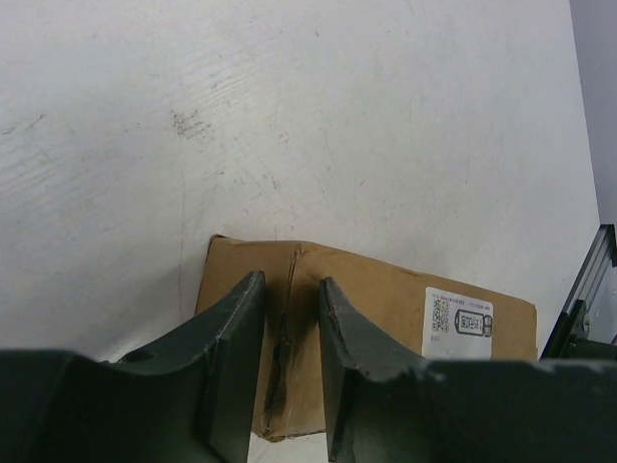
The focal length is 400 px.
The camera is separated from pixel (245, 153) by 20.8 centimetres.
The camera is separated from pixel (107, 54) by 16.2 centimetres.
The camera is separated from pixel (490, 202) by 40.1 centimetres.
The camera is separated from pixel (331, 204) by 25.0 centimetres.
The camera is separated from pixel (416, 263) by 31.4 centimetres.
